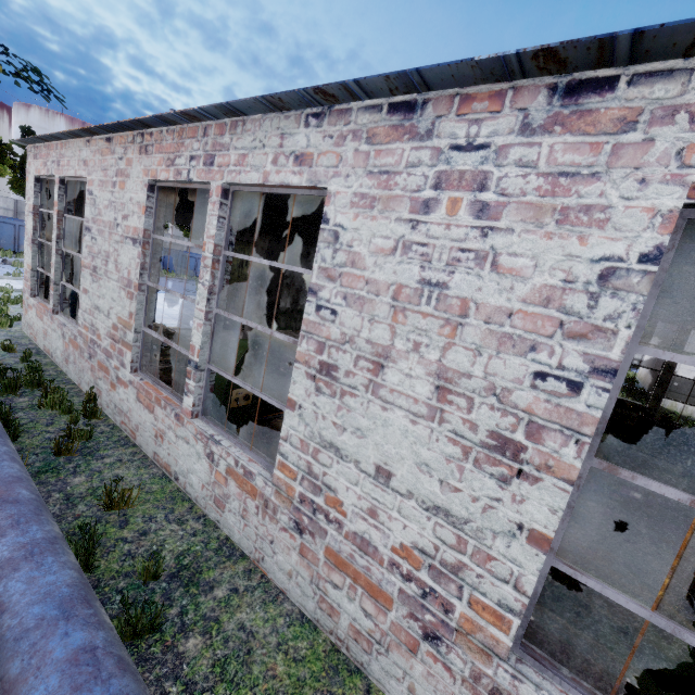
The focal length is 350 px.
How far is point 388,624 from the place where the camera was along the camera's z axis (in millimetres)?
3072

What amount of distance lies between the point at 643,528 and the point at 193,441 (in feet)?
27.2

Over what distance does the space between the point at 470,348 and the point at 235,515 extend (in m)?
3.59

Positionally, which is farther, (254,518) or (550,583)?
(550,583)

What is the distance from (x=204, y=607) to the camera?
3514 mm

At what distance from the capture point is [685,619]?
288 cm

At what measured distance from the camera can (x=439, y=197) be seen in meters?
2.66

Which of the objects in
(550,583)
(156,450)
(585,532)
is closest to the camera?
(550,583)

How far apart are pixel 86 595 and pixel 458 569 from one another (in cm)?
256

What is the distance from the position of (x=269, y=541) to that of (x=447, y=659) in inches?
82.4

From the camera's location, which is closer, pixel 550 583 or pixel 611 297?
pixel 611 297

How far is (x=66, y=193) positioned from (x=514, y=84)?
9.52m

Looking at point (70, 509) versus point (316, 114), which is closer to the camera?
point (316, 114)

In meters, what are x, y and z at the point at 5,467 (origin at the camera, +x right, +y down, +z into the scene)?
(-2.98, 1.05, 3.04)

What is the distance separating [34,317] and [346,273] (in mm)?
10373

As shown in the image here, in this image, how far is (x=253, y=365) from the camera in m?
5.71

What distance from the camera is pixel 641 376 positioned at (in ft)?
96.0

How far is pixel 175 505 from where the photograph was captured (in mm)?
4766

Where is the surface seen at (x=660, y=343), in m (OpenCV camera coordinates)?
(23.24, -0.28, 25.78)

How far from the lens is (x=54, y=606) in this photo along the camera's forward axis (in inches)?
80.4

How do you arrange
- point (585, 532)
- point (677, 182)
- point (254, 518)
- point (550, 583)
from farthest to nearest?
point (585, 532) > point (550, 583) > point (254, 518) > point (677, 182)

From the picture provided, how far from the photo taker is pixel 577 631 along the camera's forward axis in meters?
4.07

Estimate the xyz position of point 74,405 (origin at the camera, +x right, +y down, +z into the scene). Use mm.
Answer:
(-5265, 1120, 6699)
